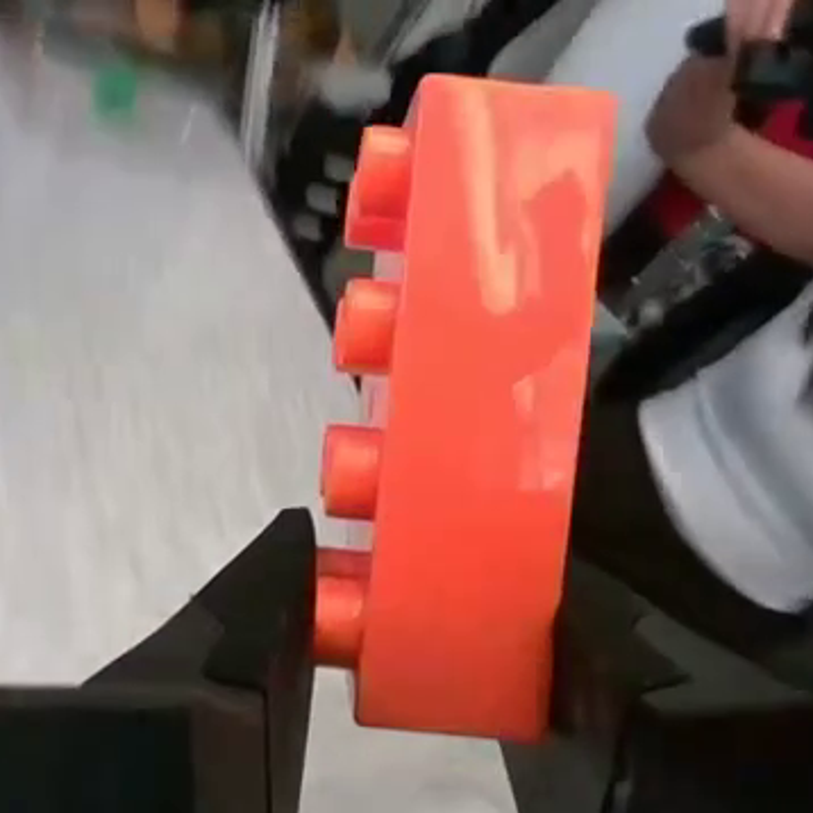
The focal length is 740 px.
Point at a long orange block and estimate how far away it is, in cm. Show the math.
Location: (468, 389)
Edge pixels: (421, 730), (490, 77)
Size in the image = sqrt((490 - 421)^2 + (730 - 77)^2) = 657 px
Actual size: about 7.3 cm
Depth = focal length * actual size / size in the image = 740 * 7.3 / 657 = 8.2 cm
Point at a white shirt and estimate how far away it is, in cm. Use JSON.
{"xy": [802, 432], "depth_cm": 65.9}
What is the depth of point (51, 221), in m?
0.48
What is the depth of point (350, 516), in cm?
8.6
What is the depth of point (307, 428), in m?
0.47
